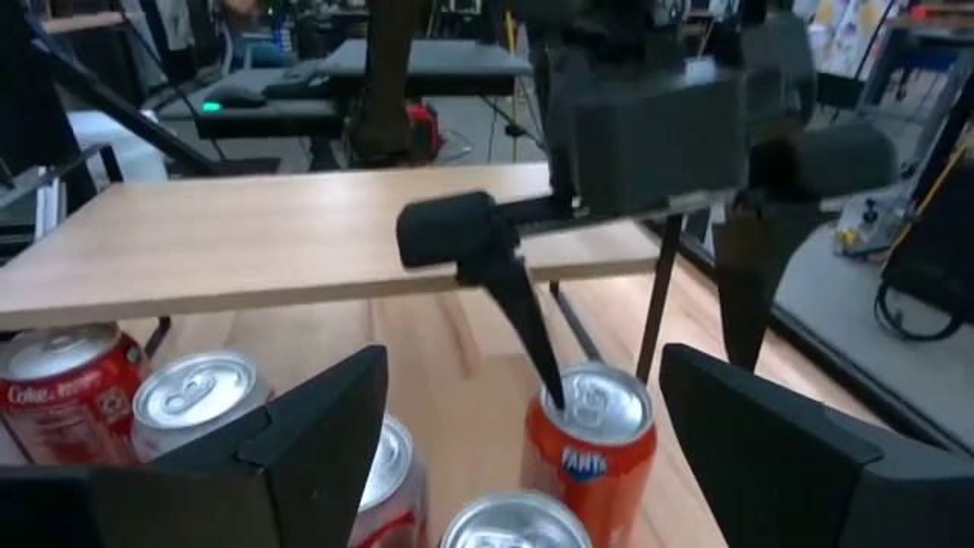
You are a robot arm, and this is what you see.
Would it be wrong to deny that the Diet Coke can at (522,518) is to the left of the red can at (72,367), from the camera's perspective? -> no
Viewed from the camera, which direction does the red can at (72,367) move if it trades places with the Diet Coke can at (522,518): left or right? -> right
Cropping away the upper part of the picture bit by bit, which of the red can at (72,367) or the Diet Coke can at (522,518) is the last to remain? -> the Diet Coke can
